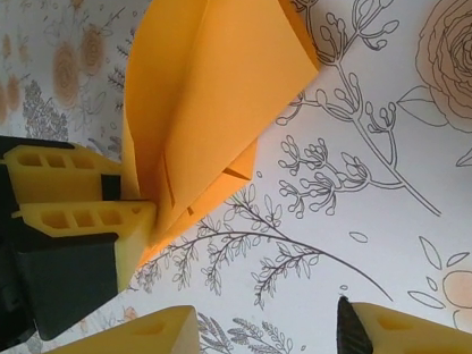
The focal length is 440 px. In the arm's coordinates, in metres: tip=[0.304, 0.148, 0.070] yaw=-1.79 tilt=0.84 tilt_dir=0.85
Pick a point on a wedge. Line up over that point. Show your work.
Wedge: pixel (217, 75)
Spot straight below the gripper: (405, 259)
Error right in the image ~ -0.074 m
Error up in the image ~ 0.061 m
Image right, in the arm's axes = (cos(yaw), sin(yaw)) = (cos(-1.79), sin(-1.79)) = (-0.217, -0.976)
Image up, in the arm's axes = (-sin(yaw), cos(yaw)) = (0.976, -0.217)
Move = error right * image right + error up * image up = -0.074 * (-0.217, -0.976) + 0.061 * (0.976, -0.217) = (0.076, 0.059) m
New position = tip + move = (0.304, 0.148) + (0.076, 0.059) = (0.380, 0.207) m
Distance to move = sqrt(0.076**2 + 0.059**2) = 0.096 m
Lined up to begin with (within 0.02 m)? 0.096 >= 0.02, so no
